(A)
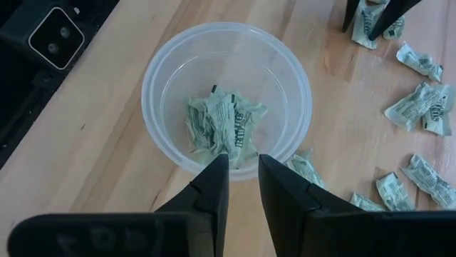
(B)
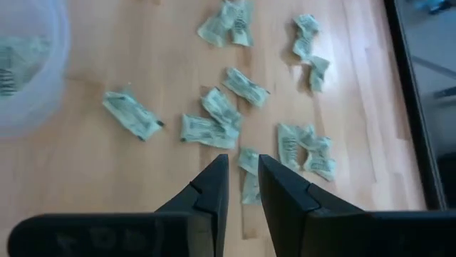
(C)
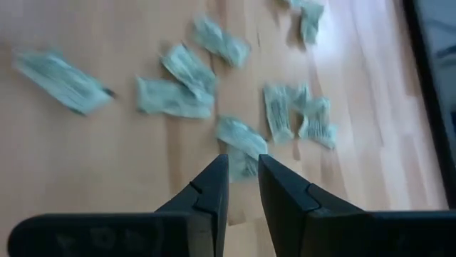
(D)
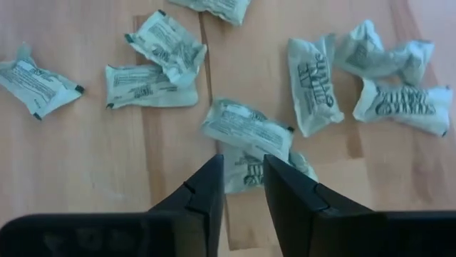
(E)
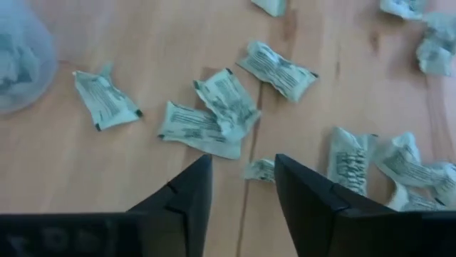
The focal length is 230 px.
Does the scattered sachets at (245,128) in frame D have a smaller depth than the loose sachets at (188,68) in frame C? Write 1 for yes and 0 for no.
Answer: 1
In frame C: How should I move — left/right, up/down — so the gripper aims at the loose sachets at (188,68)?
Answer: 4.1 centimeters to the left / 3.3 centimeters up.
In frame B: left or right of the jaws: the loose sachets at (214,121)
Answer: Left.
